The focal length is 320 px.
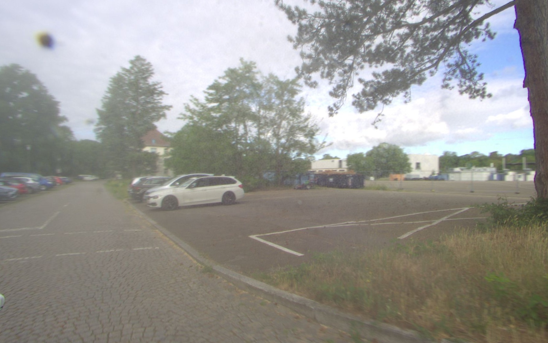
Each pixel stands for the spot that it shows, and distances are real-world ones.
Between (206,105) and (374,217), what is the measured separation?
19784mm

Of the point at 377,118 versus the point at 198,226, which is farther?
the point at 377,118

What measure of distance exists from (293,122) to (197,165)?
35.3ft

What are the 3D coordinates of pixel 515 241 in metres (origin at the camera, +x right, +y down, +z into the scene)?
(4.76, 1.32, 6.12)

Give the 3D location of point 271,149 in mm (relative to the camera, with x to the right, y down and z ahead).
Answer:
(-199, -1668, 26170)

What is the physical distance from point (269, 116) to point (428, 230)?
2036 cm

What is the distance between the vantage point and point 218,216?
39.3ft

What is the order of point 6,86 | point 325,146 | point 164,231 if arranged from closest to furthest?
point 164,231, point 325,146, point 6,86

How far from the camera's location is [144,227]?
10499 millimetres

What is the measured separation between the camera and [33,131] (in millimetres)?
74920

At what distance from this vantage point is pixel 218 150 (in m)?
24.3

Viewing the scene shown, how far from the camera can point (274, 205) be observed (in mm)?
15198

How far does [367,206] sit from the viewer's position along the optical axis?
44.7 feet

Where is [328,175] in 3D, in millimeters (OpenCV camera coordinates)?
(6404, 495, 37575)

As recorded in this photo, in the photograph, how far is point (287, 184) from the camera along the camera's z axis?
32.5 metres

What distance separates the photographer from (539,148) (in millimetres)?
7199

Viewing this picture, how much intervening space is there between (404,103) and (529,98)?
4.80m

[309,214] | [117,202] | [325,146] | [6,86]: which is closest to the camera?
[309,214]

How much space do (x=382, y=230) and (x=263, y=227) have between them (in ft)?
10.8

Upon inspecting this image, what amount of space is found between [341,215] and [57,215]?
35.5ft

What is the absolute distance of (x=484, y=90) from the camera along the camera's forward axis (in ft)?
41.2

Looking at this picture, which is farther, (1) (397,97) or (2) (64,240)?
(1) (397,97)

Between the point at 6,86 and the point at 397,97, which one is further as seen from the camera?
the point at 6,86
